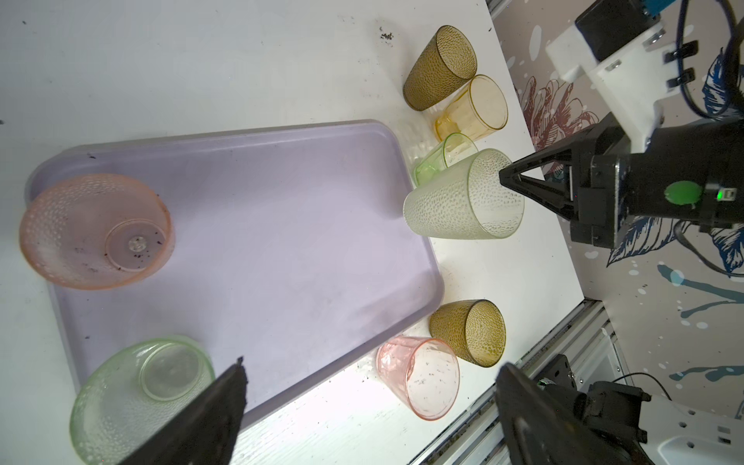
Which of the pale green tumbler at pixel [140, 394] or the pink tumbler at pixel [96, 231] survives longer if the picture is cropped upward from its bottom? Answer: the pink tumbler
With image rows numbered from the top starting at zero, is the row number of the pale green tumbler at pixel [140, 394] smaller than that of the pink tumbler at pixel [96, 231]? Answer: no
